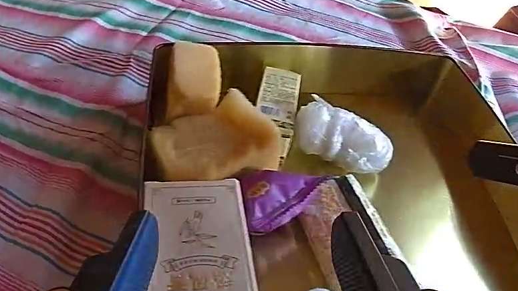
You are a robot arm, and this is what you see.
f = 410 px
**Question:** Is the yellow sponge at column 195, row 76 too wide to fit in a gripper that opens to 0.02 m? Answer yes or no.
**Answer:** yes

**Question:** If you use the yellow sponge as a reference, is the gold tin at column 473, row 239 on the left or the right in the photo?
**Answer:** right

